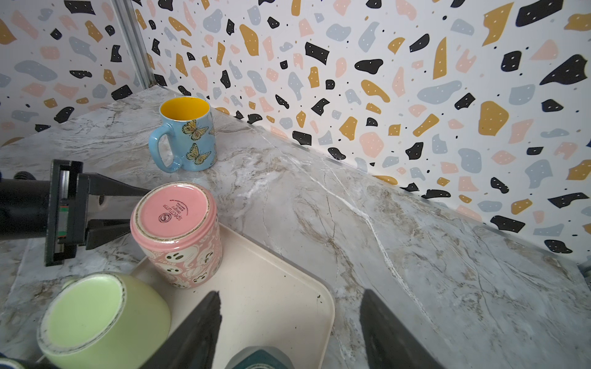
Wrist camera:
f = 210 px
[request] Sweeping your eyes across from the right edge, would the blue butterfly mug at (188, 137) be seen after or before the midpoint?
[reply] after
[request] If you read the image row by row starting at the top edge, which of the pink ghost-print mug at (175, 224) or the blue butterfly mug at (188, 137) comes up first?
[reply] the blue butterfly mug
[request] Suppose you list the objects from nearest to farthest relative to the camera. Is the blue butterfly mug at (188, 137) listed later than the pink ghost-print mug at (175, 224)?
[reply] yes
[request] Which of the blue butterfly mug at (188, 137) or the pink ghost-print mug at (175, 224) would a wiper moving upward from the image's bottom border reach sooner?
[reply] the pink ghost-print mug
